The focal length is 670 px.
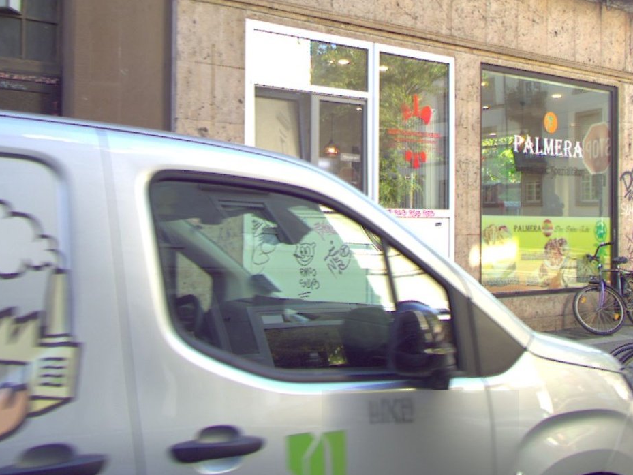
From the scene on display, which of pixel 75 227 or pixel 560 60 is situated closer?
pixel 75 227

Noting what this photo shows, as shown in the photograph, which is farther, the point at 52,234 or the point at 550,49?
the point at 550,49

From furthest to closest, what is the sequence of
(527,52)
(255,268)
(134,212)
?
(527,52) → (255,268) → (134,212)

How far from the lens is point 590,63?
9.64 meters

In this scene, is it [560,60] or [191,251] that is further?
[560,60]

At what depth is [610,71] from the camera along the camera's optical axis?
32.5 ft

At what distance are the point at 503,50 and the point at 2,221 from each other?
819 cm

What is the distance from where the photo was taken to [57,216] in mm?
1454

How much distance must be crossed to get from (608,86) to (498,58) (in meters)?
2.35

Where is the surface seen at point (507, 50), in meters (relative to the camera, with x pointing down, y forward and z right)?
(-2.26, 8.61, 2.38)

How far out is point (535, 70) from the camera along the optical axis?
901 cm

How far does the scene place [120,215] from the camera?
4.53ft

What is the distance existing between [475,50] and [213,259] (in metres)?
6.11

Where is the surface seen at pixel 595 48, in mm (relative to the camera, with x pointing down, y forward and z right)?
(-2544, 9748, 3863)

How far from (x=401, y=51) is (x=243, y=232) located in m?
6.35

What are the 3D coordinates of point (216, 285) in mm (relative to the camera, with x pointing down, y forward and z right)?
(227, 3305, -503)

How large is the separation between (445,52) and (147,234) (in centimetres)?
703

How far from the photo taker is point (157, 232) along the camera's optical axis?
1592 mm

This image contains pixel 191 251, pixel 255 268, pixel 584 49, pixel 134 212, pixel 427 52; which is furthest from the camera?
pixel 584 49

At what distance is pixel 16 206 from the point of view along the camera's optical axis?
143 centimetres

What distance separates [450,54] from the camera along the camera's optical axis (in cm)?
802

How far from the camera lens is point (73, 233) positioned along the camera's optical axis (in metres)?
1.43

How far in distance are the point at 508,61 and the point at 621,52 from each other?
246cm
